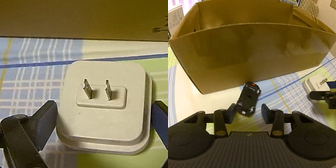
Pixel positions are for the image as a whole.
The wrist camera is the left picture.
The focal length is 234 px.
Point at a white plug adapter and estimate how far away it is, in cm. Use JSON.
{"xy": [105, 102], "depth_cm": 12.6}
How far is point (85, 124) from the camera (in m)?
0.124
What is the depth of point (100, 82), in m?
0.136
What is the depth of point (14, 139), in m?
0.075
